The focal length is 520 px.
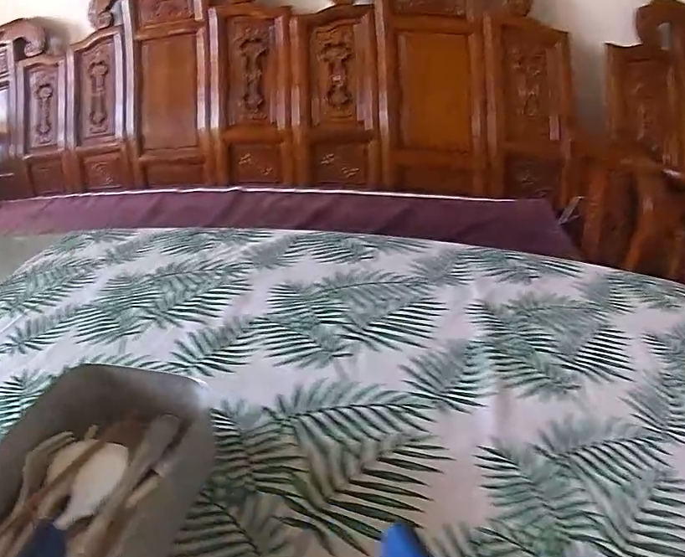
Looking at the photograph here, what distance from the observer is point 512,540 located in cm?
27.0

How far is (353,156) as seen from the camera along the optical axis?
4.212 ft

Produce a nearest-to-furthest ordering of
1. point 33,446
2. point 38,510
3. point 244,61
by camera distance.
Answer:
point 38,510, point 33,446, point 244,61

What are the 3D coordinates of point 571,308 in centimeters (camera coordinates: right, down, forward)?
(25.5, 2.0, 53.4)

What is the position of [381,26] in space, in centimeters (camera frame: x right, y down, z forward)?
(12.8, -64.2, 120.2)

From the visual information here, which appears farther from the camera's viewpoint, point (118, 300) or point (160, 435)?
point (118, 300)

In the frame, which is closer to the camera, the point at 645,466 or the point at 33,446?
the point at 33,446

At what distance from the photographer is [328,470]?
31.8cm

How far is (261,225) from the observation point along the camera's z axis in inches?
40.81

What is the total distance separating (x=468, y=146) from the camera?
1.23m

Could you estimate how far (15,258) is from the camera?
674 millimetres

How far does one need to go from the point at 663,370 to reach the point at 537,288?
0.582ft

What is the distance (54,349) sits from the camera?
441 millimetres

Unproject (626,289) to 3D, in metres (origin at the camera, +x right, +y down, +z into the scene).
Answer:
(0.366, -0.007, 0.592)

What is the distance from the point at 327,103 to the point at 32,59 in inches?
38.36

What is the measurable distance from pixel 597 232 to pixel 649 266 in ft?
0.71

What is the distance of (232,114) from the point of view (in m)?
1.31

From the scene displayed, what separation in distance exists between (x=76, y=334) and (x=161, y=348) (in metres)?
0.10

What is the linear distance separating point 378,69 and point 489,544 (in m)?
1.17

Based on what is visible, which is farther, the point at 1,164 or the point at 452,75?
the point at 1,164

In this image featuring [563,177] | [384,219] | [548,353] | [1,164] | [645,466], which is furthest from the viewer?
[1,164]

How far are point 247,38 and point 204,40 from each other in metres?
0.12

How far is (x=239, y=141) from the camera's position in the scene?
1.32m
